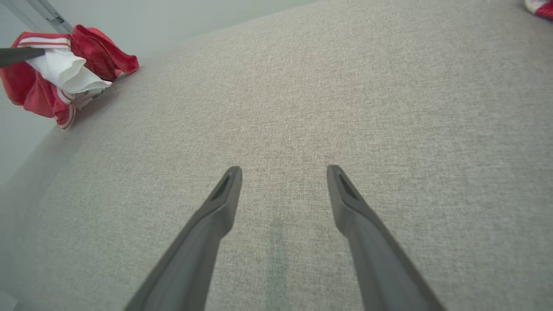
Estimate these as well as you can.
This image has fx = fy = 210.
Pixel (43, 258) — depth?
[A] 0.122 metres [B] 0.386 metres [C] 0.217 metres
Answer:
C
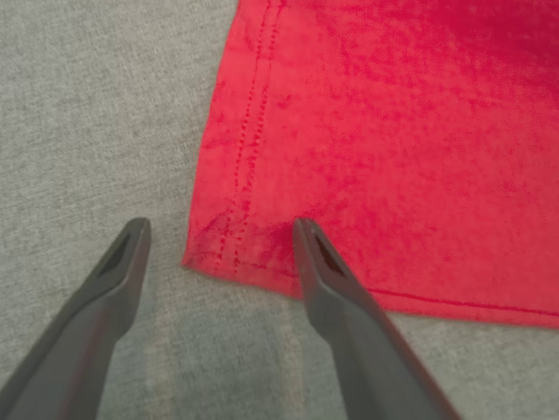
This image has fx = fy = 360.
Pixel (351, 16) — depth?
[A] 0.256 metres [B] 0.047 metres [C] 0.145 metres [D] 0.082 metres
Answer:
C
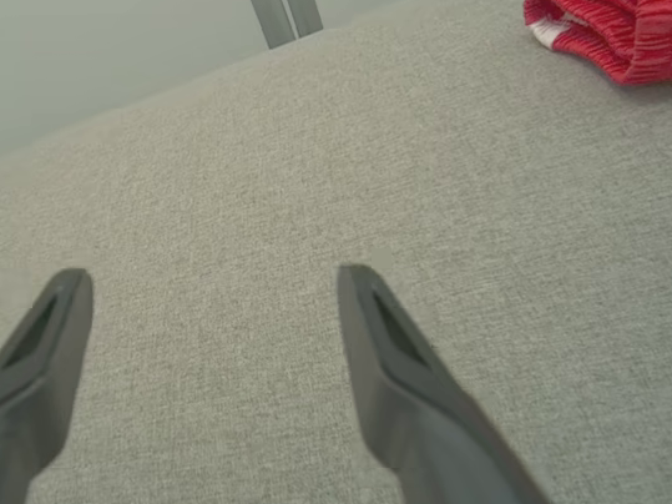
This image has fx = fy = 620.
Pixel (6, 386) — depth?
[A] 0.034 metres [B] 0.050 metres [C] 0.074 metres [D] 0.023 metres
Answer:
C
